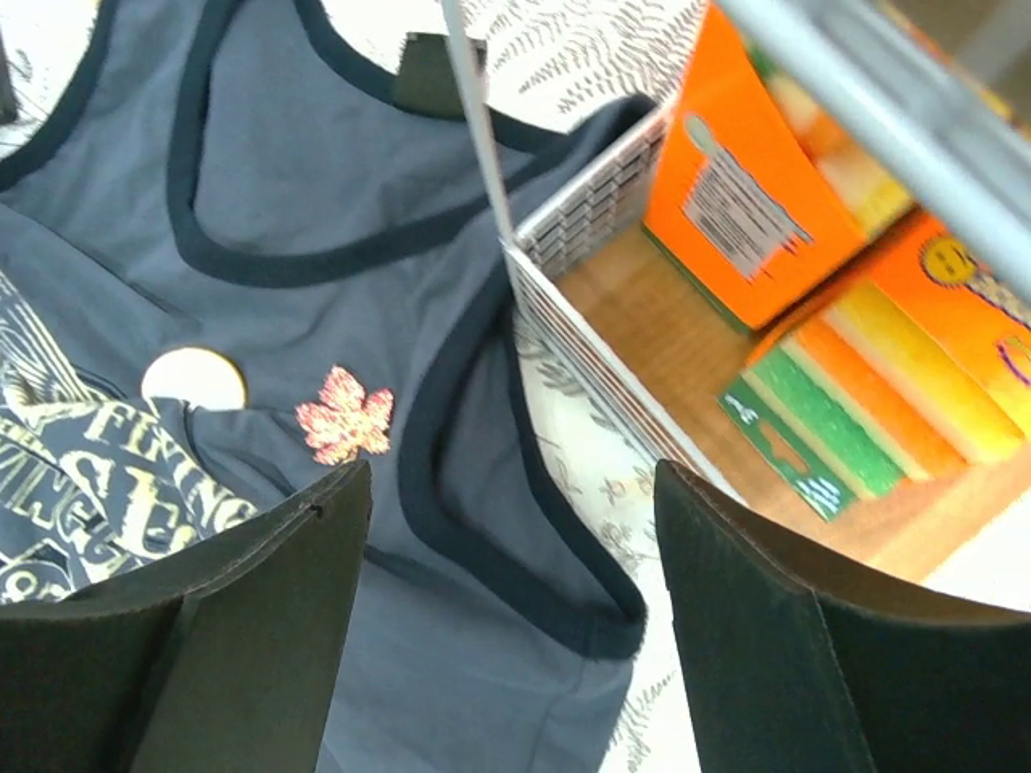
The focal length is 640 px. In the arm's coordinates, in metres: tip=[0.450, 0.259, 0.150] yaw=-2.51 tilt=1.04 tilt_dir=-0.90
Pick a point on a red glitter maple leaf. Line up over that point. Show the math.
Red glitter maple leaf: at (348, 422)
Spot straight below the gripper: (535, 486)
Error right in the picture ~ -0.082 m
Error up in the picture ~ 0.028 m
Picture right, in the arm's axes = (cos(yaw), sin(yaw)) = (cos(-2.51), sin(-2.51)) = (-0.807, -0.590)
Picture up, in the arm's axes = (-sin(yaw), cos(yaw)) = (0.590, -0.807)
Move = error right * picture right + error up * picture up = -0.082 * (-0.807, -0.590) + 0.028 * (0.590, -0.807) = (0.083, 0.026) m
New position = tip + move = (0.450, 0.259) + (0.083, 0.026) = (0.533, 0.285) m
Length of the move = sqrt(0.083**2 + 0.026**2) = 0.087 m
Lined up before moving (within 0.02 m)? 0.087 >= 0.02, so no
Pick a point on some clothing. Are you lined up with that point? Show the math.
Clothing: at (181, 205)
Spot straight below the gripper: (535, 486)
Error right in the picture ~ -0.169 m
Error up in the picture ~ 0.135 m
Picture right, in the arm's axes = (cos(yaw), sin(yaw)) = (cos(-2.51), sin(-2.51)) = (-0.807, -0.590)
Picture up, in the arm's axes = (-sin(yaw), cos(yaw)) = (0.590, -0.807)
Move = error right * picture right + error up * picture up = -0.169 * (-0.807, -0.590) + 0.135 * (0.590, -0.807) = (0.216, -0.009) m
New position = tip + move = (0.450, 0.259) + (0.216, -0.009) = (0.666, 0.250) m
Length of the move = sqrt(0.216**2 + (-0.009)**2) = 0.216 m
Lined up (within 0.02 m)? 0.216 >= 0.02, so no
